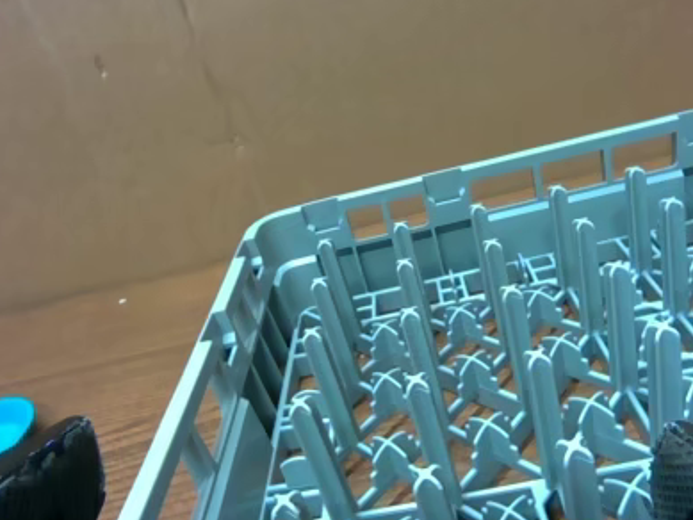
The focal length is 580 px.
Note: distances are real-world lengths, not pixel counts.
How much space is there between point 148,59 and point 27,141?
16.1cm

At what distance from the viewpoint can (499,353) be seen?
14.86 inches

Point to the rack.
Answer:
[524,330]

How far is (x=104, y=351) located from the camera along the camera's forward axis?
0.550 m

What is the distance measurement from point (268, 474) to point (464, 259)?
22.0 cm

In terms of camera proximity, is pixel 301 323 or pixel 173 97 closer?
pixel 301 323

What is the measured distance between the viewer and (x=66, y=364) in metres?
0.549

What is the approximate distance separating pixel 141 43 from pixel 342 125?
8.06 inches

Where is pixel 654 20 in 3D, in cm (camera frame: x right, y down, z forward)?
(28.6, -22.2, 51.1)

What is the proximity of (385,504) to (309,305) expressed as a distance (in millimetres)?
195

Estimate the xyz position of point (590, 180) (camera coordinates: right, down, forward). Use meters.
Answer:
(0.252, -0.082, 0.581)

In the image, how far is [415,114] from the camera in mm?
565

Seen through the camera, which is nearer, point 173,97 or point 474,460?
point 474,460

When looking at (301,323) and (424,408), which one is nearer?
(424,408)

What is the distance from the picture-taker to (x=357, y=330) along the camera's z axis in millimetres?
435

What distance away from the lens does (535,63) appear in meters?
0.535

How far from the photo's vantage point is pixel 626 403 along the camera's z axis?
0.315 meters

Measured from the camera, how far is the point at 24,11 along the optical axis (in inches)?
21.24
